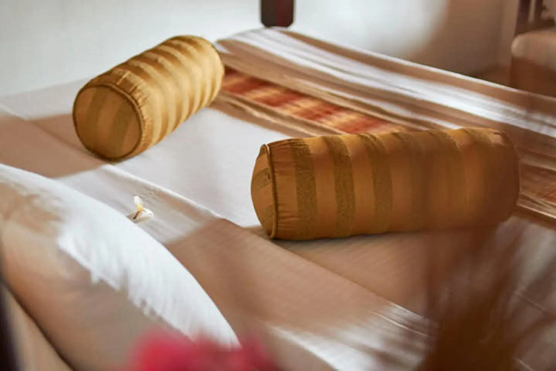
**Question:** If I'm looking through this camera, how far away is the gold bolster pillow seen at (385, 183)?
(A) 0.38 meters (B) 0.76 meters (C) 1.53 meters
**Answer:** C

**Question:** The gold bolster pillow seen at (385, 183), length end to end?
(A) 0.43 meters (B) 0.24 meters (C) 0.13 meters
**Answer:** A

